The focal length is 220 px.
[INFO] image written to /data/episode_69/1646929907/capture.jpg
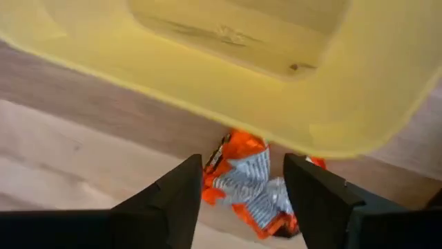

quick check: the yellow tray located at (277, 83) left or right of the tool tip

right

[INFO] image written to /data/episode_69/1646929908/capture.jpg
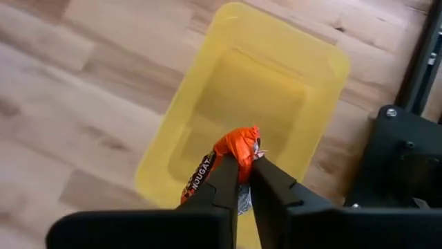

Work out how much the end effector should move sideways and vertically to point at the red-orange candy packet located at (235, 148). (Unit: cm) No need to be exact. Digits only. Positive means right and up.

[-1, +1]

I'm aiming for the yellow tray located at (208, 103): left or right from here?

left

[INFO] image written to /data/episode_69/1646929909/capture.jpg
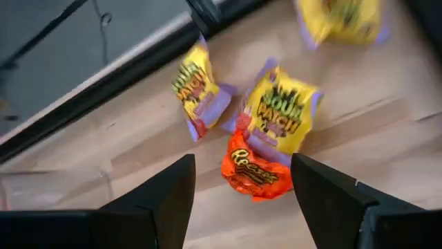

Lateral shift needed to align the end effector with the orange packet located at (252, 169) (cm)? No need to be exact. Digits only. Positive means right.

+1

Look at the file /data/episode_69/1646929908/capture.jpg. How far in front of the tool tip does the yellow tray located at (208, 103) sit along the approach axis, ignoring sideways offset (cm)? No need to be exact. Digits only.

15

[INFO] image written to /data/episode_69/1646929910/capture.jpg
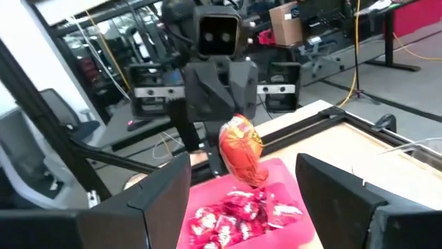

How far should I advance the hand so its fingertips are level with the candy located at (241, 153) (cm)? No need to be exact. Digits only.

5

